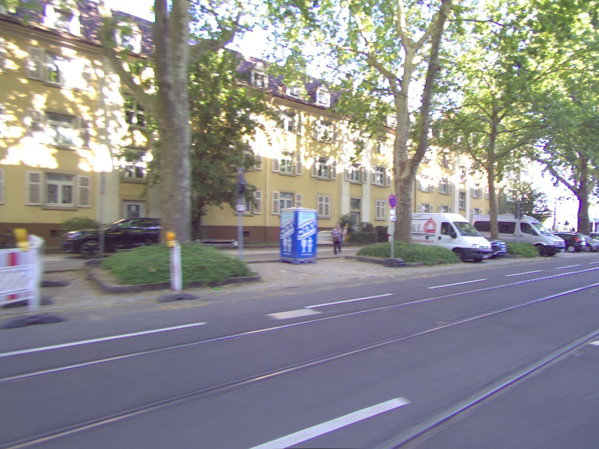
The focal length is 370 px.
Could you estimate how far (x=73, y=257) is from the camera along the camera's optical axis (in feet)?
47.6

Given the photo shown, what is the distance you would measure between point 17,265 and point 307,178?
73.5 ft

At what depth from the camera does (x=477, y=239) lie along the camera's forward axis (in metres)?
17.3

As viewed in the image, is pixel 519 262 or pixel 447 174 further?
pixel 447 174

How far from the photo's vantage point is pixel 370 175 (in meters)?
32.5

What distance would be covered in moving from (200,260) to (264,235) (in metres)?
16.2

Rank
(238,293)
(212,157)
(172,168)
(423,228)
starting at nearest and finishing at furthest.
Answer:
(238,293), (172,168), (423,228), (212,157)

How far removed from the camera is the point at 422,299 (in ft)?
25.2

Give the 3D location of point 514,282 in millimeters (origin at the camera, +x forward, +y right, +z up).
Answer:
(10104, 6098, -1578)

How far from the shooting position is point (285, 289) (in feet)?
30.9

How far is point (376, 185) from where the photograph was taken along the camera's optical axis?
33.1 m

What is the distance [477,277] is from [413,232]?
840 cm

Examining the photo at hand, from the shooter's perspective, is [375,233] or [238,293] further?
[375,233]

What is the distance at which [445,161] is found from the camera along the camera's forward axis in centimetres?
3955

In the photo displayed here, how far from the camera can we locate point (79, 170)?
778 inches

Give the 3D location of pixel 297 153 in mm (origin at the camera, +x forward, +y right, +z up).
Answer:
(27758, -153, 5143)

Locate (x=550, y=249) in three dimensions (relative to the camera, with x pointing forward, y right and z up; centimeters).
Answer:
(2240, 1586, -153)

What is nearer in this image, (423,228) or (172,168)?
(172,168)

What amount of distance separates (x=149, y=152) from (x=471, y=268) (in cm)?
1790

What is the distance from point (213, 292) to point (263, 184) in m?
17.5

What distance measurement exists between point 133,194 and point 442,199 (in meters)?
30.7

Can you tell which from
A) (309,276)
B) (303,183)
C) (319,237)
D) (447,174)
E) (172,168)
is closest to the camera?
(172,168)

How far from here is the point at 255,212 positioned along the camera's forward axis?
84.6 feet
